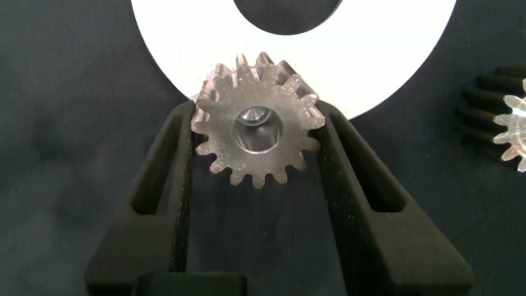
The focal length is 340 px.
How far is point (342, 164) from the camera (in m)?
0.089
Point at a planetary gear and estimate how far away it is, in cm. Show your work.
Position in the image: (227, 152)
Edge pixels: (201, 89), (303, 154)
Apparent size = √((303 - 201)² + (154 - 89)²) = 121 px
True size ≈ 3.8 cm
Distance = focal length × true size / apparent size = 340 × 3.8 / 121 = 10.7 cm
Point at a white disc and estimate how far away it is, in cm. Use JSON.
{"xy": [186, 55], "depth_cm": 14.9}
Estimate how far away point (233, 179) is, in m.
0.109
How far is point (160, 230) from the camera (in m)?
0.072
